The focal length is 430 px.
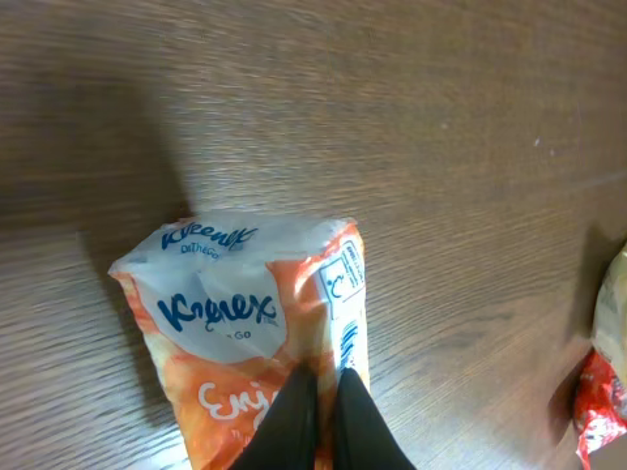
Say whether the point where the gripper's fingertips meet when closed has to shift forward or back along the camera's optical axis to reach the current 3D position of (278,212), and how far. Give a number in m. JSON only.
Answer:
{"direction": "forward", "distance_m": 0.039}

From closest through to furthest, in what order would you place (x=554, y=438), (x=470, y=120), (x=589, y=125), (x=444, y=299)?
(x=470, y=120) → (x=444, y=299) → (x=589, y=125) → (x=554, y=438)

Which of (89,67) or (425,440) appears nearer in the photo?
(89,67)

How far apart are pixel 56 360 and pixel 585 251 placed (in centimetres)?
37.4

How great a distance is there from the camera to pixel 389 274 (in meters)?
0.179

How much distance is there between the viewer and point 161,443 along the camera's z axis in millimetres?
128

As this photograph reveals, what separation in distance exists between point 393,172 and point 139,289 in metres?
0.105

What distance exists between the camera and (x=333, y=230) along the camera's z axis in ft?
0.297

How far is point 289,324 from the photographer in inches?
3.37

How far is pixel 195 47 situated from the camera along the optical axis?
0.105 metres

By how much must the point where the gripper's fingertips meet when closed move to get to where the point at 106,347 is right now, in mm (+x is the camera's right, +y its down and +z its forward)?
(-55, -6, 15)

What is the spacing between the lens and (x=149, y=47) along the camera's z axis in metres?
0.098

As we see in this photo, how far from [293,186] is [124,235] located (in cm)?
5.2

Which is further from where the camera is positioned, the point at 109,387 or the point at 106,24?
the point at 109,387

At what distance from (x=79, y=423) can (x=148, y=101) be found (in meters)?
0.084

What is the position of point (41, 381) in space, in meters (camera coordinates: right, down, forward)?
(-0.065, 0.035, 0.102)

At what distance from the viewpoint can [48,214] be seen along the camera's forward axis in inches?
3.71

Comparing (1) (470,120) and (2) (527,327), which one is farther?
(2) (527,327)

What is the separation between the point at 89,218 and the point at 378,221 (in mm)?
102

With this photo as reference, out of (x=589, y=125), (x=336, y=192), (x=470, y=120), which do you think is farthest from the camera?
(x=589, y=125)

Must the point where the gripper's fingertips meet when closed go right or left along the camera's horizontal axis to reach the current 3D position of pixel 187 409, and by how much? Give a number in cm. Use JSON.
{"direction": "left", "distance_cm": 3.2}

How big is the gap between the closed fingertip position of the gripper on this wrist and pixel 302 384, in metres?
0.015

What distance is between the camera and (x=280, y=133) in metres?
0.127

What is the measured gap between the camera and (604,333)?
381mm

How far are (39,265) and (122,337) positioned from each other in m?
0.028

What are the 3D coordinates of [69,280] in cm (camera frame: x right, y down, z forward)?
(-5.7, 1.1, 10.0)

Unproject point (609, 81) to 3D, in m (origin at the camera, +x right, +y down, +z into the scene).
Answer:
(0.202, -0.105, 0.282)
